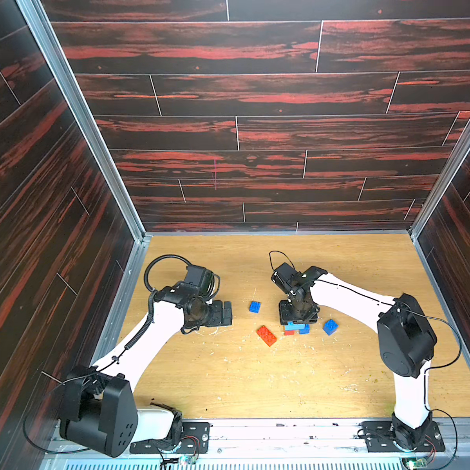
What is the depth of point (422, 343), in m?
0.526
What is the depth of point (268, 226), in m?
1.237
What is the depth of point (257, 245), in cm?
118.9
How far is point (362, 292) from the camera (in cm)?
57.6
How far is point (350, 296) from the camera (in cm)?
58.1
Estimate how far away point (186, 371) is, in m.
0.875
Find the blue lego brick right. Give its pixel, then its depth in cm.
(329, 327), 91.7 cm
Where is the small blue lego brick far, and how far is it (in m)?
(254, 307), 0.980 m
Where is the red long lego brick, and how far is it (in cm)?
(265, 334), 92.2 cm
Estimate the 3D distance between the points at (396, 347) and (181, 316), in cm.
40.4
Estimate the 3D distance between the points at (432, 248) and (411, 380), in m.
0.770
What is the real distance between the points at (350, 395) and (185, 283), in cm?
56.9
